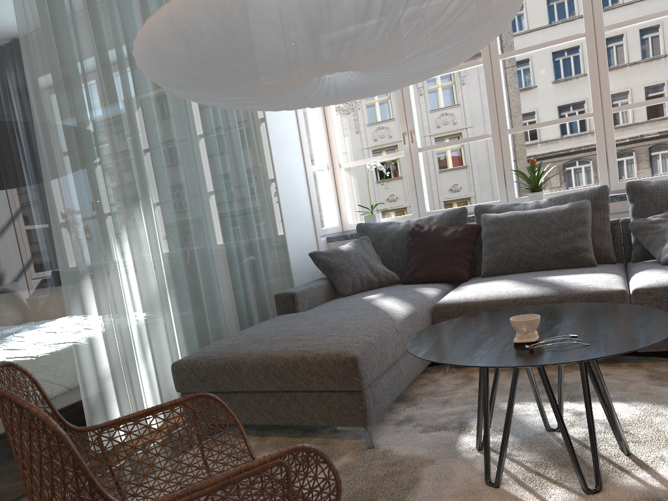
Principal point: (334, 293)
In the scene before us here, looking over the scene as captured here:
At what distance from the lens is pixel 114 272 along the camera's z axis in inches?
105

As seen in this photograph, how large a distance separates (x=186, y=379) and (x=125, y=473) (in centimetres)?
47

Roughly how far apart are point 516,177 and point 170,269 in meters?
57.8

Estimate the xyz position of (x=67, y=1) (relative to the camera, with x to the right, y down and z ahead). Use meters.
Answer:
(-1.19, -1.30, 2.57)

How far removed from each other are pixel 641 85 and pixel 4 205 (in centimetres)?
5783

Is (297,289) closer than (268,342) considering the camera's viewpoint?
No

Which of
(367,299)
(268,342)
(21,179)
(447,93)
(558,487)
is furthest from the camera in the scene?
(447,93)

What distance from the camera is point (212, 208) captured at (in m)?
3.37

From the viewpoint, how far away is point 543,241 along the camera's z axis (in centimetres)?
344

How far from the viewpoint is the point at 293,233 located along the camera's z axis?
4.19 meters

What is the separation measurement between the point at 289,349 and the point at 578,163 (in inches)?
2279

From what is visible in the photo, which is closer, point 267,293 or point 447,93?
point 267,293

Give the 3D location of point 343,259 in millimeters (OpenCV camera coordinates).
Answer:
(63, -230, 3839)

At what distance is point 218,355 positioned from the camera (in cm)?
261

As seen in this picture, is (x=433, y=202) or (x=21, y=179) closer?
(x=21, y=179)

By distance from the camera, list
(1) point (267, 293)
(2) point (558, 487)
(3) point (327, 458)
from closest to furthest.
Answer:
(3) point (327, 458)
(2) point (558, 487)
(1) point (267, 293)

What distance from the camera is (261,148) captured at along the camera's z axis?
3.90 m

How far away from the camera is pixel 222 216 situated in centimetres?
345

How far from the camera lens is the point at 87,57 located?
2.65 meters

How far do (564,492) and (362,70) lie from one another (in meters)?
1.59

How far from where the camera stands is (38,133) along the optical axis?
2.38 m

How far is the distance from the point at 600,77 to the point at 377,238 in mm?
1848

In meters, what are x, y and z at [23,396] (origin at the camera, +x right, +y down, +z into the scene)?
(-0.83, 0.28, 1.55)
